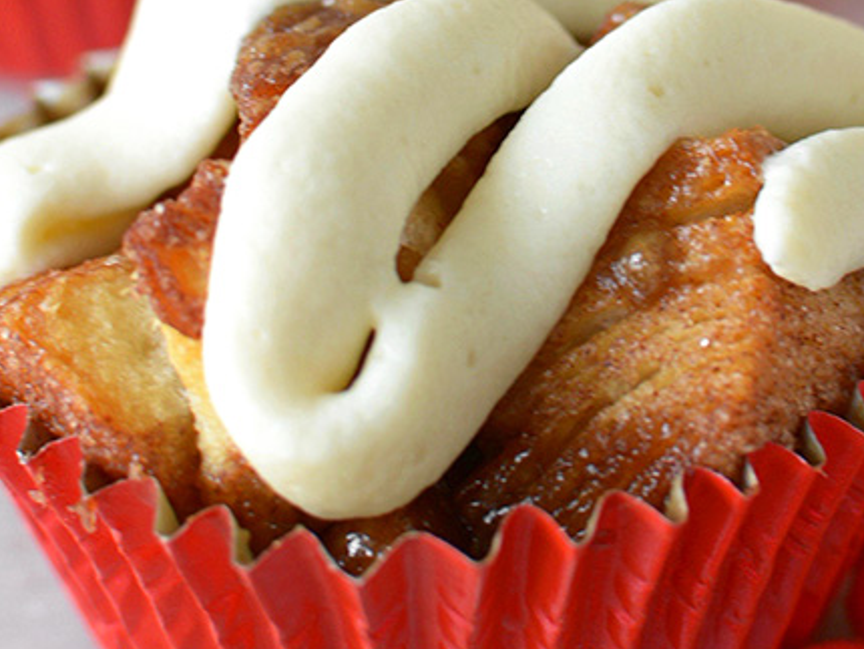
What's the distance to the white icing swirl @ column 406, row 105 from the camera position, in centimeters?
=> About 21.1 centimeters
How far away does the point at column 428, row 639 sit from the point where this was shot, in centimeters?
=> About 21.2 centimeters
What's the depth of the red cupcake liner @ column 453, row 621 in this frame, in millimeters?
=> About 210 millimeters
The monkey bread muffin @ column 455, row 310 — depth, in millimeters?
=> About 208 millimeters
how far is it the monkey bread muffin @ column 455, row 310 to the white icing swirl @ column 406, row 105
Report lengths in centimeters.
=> About 1.3 centimeters
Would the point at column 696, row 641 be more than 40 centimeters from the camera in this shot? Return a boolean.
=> False
